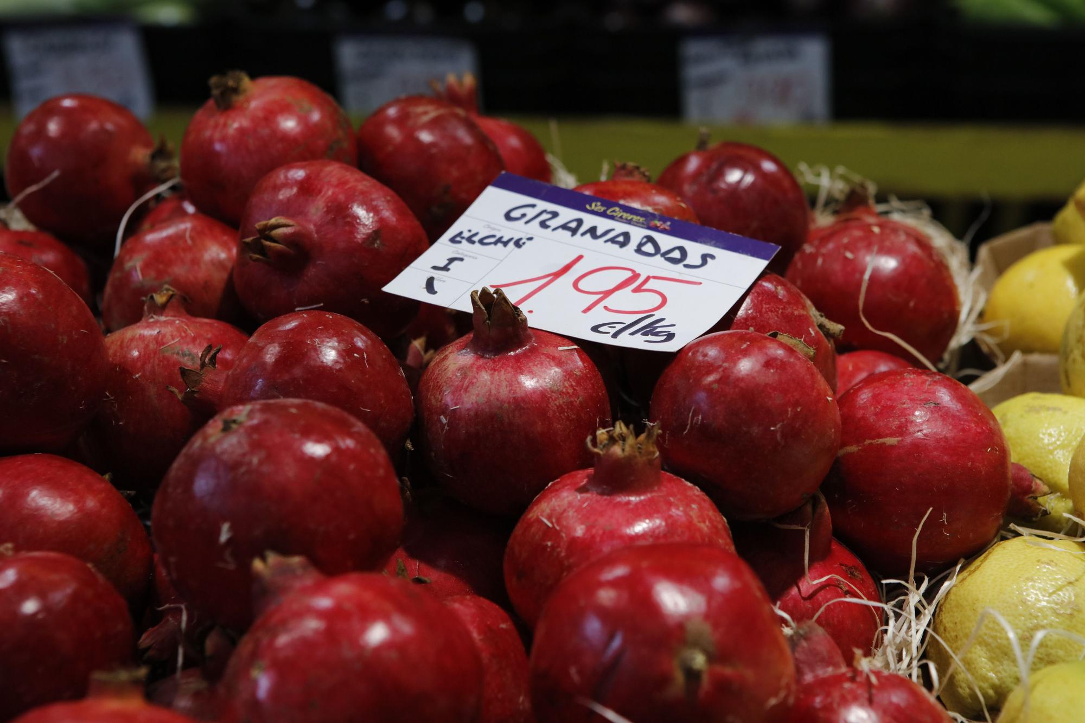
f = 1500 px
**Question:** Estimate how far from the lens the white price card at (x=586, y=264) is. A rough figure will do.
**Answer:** 73 centimetres

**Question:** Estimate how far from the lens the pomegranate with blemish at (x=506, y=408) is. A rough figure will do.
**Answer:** 64 centimetres

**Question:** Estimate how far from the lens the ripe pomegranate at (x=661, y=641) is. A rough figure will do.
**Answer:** 51 centimetres

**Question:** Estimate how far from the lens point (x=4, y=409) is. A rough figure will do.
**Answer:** 64 centimetres

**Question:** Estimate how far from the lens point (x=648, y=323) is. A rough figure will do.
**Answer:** 68 centimetres

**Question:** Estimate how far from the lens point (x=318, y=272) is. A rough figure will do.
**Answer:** 70 centimetres

